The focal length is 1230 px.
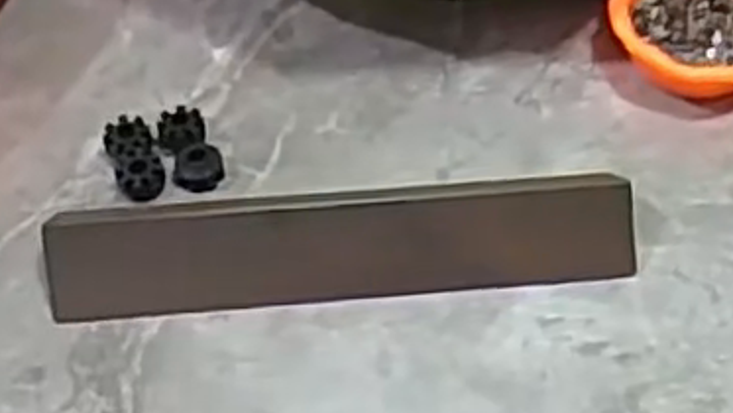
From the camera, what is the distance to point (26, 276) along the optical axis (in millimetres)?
474

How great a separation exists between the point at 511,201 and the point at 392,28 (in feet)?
0.423

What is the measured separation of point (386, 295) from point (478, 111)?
10.5 centimetres

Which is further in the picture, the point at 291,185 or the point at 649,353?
the point at 291,185

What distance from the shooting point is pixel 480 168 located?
50.5cm

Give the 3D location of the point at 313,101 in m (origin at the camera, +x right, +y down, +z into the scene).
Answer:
(-0.023, -0.045, 0.526)

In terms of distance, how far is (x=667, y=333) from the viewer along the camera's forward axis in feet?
1.483

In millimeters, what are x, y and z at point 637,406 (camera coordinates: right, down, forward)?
(96, 70, 434)

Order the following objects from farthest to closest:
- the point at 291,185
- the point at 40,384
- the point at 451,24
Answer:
1. the point at 451,24
2. the point at 291,185
3. the point at 40,384

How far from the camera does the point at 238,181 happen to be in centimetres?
49.8

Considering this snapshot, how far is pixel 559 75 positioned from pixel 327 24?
10.8 centimetres

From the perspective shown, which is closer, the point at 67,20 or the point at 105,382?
the point at 105,382

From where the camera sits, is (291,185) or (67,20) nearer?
(291,185)

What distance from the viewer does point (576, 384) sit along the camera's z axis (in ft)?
1.438

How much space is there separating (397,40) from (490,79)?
0.047 m

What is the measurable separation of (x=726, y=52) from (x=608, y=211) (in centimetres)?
11.7

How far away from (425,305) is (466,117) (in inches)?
4.00

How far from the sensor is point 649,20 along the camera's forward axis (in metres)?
0.537

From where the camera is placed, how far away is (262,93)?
0.528 m

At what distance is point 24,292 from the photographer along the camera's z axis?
0.468 m

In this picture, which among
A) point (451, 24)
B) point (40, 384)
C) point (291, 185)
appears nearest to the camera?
point (40, 384)

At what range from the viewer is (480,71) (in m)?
0.537

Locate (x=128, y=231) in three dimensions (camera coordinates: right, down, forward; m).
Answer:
(-0.087, 0.009, 0.456)
